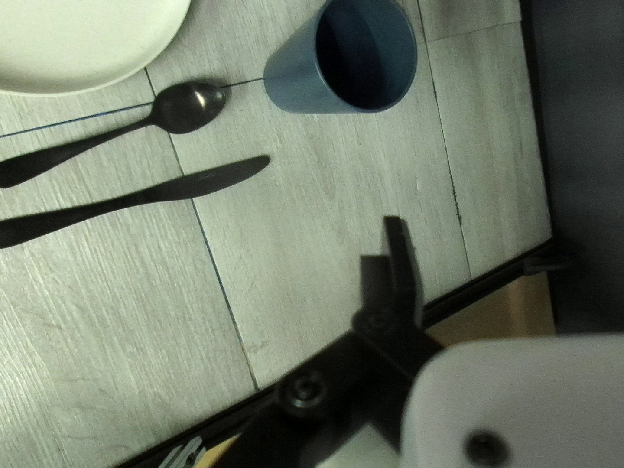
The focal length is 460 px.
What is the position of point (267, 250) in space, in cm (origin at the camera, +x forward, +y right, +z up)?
(48.6, -4.5, -1.7)

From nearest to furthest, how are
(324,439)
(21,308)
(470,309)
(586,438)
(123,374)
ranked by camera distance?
(586,438)
(324,439)
(21,308)
(123,374)
(470,309)

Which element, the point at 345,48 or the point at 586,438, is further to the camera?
the point at 345,48

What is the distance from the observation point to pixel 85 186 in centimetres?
41.1

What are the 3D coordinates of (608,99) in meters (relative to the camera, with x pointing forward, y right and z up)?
(0.569, 0.380, 0.173)

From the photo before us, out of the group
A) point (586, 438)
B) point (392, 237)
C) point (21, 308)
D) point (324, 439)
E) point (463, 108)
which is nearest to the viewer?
point (586, 438)

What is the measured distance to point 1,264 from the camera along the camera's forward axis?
39.5 centimetres

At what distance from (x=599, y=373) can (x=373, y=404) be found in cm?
5.1

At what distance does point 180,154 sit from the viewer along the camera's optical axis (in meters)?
0.438

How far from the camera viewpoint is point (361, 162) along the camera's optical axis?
517 millimetres

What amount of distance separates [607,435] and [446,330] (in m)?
0.557

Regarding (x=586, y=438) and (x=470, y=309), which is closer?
(x=586, y=438)

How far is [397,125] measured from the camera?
0.530 m

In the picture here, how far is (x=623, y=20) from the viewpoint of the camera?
0.531 metres

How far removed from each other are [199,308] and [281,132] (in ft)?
0.630

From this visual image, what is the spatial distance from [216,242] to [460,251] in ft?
1.038

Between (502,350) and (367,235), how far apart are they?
17.96 inches

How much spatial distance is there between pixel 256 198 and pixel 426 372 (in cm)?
40.6

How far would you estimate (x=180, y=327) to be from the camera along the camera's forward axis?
1.512ft

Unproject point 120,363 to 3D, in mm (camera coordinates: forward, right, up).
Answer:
(442, -174, -118)

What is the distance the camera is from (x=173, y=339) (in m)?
0.459

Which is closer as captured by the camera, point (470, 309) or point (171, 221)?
point (171, 221)

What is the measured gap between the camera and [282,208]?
48.6 centimetres
